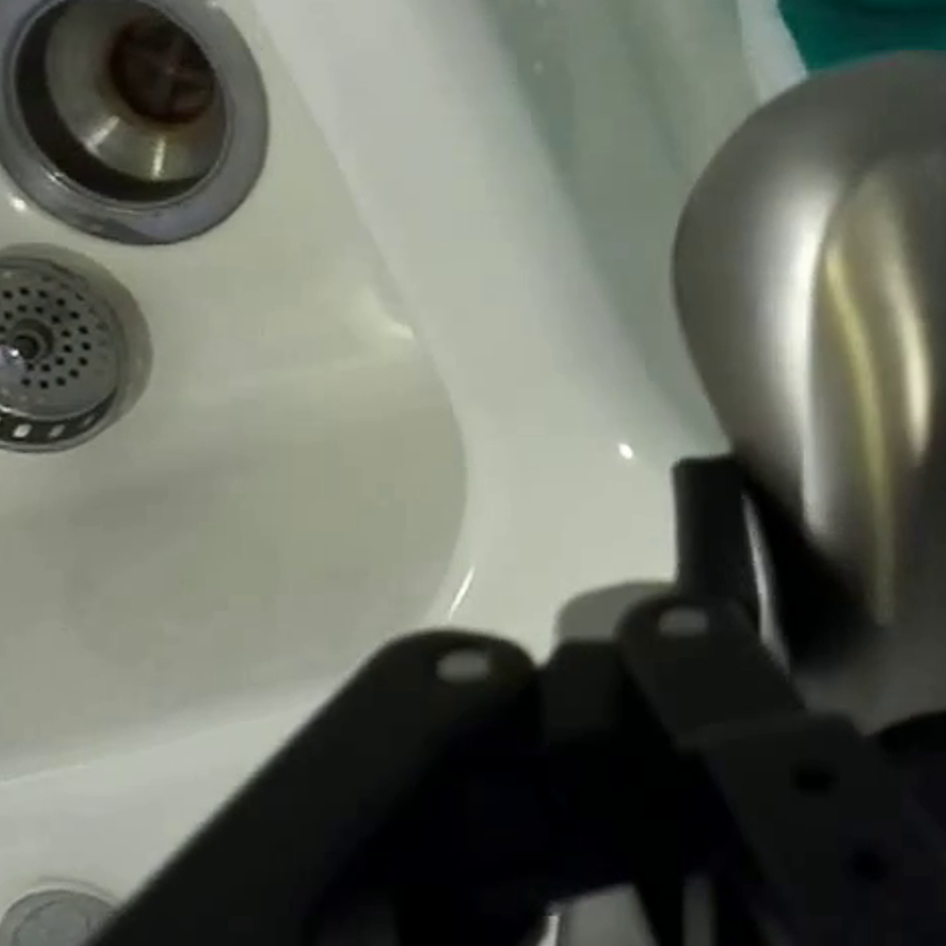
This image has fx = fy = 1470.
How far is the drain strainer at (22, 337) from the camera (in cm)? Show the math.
Actual span: about 7.8 cm
Edges: (22, 255), (22, 449)
Span in the image = 449 - 255 = 194 px
Distance from the camera = focal length * actual span / span in the image = 1470 * 7.8 / 194 = 59.1 cm
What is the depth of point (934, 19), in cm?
49.1
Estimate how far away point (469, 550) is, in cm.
42.6
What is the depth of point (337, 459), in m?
0.575
